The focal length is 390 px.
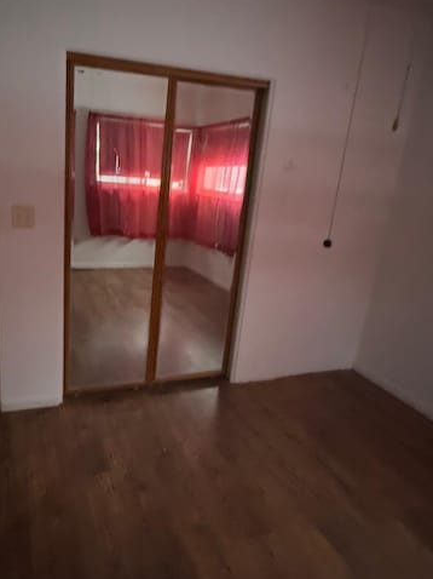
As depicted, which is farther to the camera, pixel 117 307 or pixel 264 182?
pixel 117 307

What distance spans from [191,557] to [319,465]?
0.93 metres

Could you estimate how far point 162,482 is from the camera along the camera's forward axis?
1917 millimetres

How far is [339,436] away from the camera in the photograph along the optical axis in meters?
2.54

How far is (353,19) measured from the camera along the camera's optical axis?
8.22 ft

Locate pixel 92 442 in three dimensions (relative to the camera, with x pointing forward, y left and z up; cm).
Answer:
(208, 69, -83)

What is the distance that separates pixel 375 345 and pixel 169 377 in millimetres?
1605

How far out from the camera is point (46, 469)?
1.84 m

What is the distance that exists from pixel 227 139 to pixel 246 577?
9.78 feet

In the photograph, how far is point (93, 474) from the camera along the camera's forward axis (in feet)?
6.16

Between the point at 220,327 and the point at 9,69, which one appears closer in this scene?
the point at 9,69

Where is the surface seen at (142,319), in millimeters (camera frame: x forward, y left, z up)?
(3528, 708, -265)

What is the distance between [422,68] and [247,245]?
65.1 inches

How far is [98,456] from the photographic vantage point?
6.56 feet

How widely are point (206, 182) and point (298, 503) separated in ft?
8.37

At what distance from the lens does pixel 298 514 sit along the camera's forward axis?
1.91 meters

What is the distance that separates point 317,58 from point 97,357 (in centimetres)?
245

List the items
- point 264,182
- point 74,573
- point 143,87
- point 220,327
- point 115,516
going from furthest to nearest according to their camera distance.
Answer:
1. point 220,327
2. point 143,87
3. point 264,182
4. point 115,516
5. point 74,573

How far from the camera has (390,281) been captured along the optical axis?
313 cm

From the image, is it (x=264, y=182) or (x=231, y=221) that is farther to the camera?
(x=231, y=221)

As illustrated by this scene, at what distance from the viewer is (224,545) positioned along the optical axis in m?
1.67

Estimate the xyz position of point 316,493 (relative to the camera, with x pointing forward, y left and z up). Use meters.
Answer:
(2.06, -0.46, -0.99)

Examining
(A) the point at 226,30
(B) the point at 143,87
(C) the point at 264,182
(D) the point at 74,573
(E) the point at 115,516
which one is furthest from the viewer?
(B) the point at 143,87
